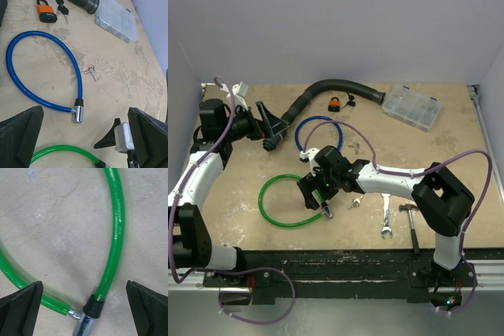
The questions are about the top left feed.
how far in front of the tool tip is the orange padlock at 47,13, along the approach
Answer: 32.3 centimeters
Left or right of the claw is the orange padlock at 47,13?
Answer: left
